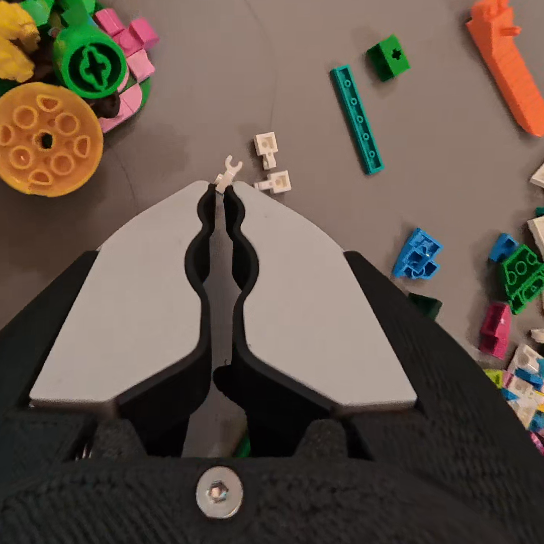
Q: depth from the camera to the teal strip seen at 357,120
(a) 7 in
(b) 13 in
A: a
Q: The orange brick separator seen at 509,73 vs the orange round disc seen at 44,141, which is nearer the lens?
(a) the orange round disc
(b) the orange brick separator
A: a
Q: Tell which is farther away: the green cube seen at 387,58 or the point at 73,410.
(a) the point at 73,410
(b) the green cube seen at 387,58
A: b
